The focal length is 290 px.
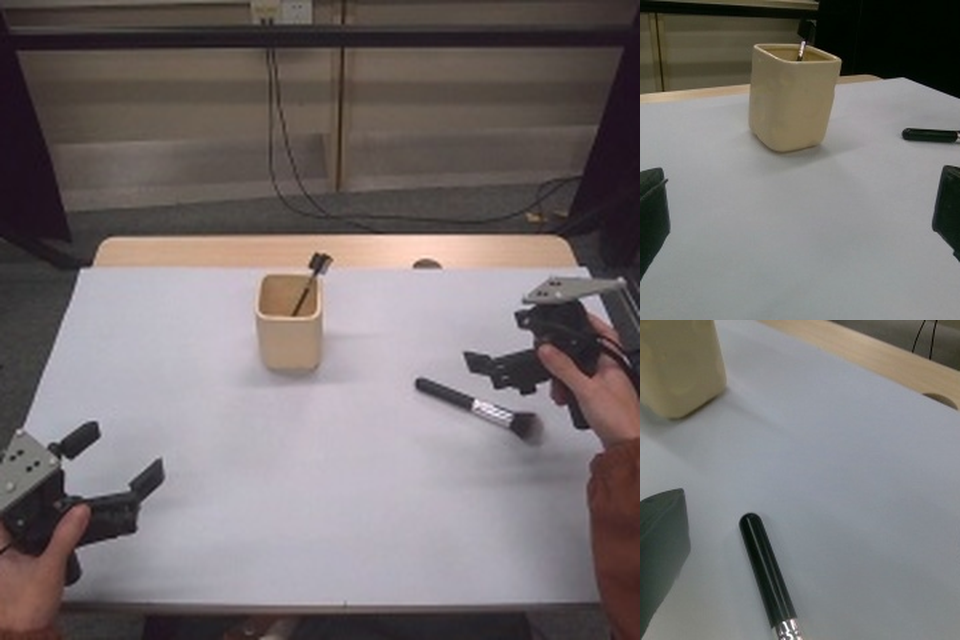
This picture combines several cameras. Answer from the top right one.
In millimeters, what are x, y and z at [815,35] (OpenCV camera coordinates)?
(72, -615, 1436)

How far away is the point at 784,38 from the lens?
175.5cm

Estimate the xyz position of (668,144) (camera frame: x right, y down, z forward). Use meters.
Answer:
(-0.153, -0.018, 0.323)

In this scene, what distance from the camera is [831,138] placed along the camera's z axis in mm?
399

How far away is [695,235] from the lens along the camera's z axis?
21.9cm

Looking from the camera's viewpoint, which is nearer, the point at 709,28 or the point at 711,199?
the point at 711,199

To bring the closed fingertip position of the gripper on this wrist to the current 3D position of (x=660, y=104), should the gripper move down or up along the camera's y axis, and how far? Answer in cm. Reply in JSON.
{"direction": "up", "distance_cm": 8.9}

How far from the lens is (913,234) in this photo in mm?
264

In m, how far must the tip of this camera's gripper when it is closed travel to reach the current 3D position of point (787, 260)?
0.122

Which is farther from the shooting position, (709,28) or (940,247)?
(709,28)

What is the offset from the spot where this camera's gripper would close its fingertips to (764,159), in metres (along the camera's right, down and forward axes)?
(-0.039, -0.008, 0.214)

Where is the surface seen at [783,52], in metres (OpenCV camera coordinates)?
(-0.021, -0.132, 0.355)

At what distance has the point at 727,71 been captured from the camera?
5.317ft

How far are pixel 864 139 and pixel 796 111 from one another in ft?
0.450

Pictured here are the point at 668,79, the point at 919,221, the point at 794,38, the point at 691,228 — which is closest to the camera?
the point at 691,228

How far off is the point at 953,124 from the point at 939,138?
10.3 cm

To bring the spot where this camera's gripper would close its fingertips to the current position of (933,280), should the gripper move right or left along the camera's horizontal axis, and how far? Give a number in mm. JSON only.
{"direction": "right", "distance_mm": 100}

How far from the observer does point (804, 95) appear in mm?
308

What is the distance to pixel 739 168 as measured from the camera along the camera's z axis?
305 mm

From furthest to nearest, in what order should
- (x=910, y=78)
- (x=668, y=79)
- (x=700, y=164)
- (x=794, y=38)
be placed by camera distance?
(x=794, y=38) → (x=668, y=79) → (x=910, y=78) → (x=700, y=164)

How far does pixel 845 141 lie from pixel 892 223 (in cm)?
15.1

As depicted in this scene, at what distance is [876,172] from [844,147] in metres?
0.060

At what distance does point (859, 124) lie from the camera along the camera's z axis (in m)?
0.452

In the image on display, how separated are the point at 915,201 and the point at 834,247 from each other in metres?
0.118

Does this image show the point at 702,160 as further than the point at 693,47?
No

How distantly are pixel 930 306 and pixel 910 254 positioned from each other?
4.4cm

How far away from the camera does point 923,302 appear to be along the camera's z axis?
206 millimetres
